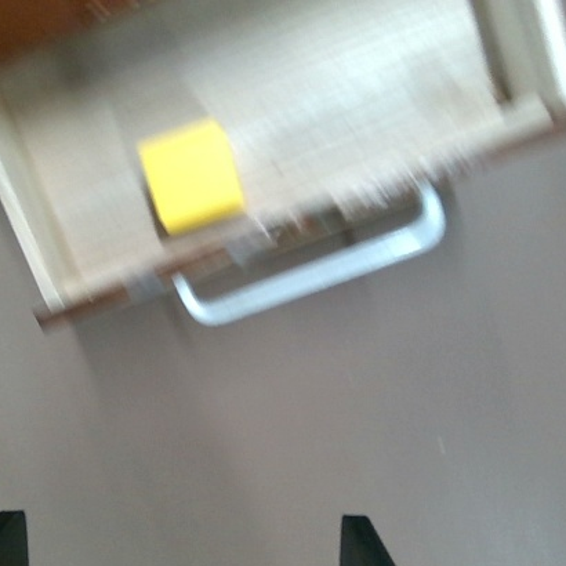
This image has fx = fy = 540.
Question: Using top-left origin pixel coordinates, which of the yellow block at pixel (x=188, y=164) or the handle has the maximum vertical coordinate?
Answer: the handle

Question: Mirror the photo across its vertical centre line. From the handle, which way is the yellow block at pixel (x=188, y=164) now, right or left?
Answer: right

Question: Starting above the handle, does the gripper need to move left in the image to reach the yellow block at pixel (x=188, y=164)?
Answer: yes

